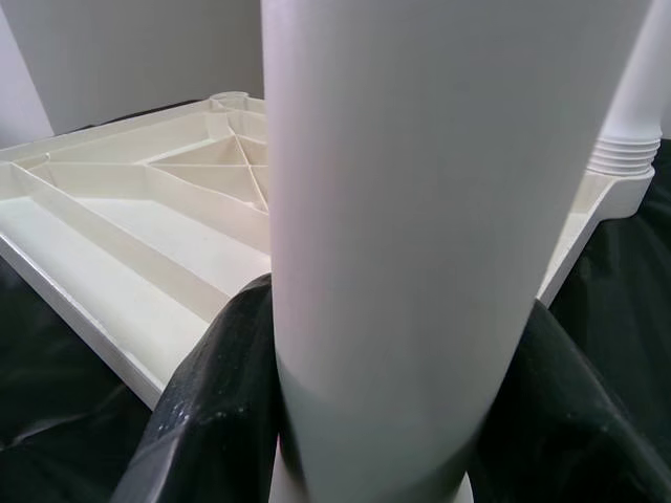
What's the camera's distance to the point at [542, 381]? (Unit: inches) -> I'd say 2.2 inches.
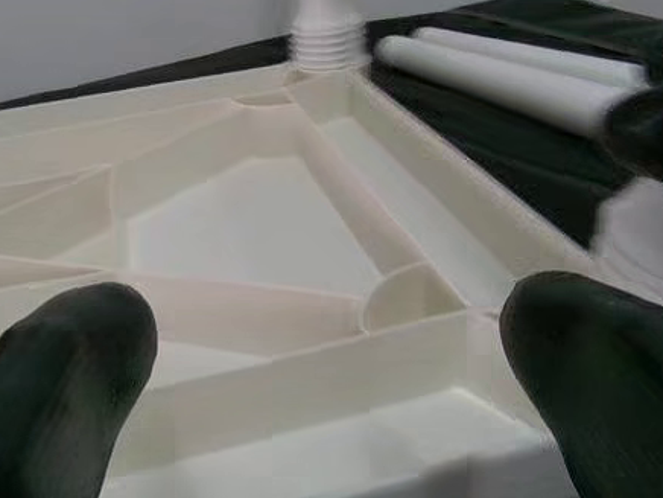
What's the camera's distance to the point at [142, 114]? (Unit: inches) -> I'd say 12.5 inches.
